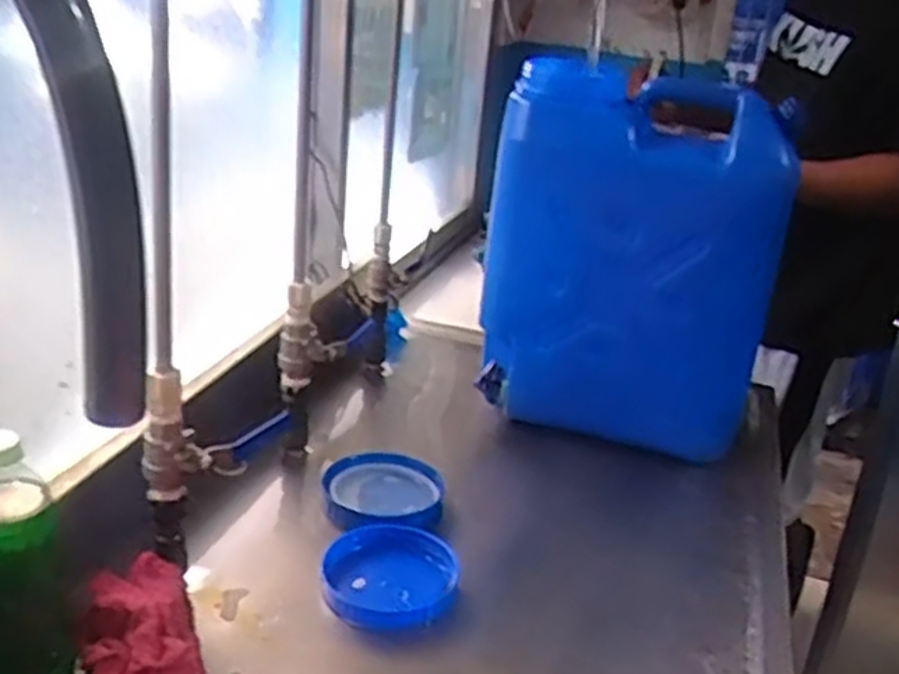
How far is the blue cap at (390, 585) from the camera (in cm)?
85.3
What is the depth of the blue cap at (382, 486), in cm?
97.7
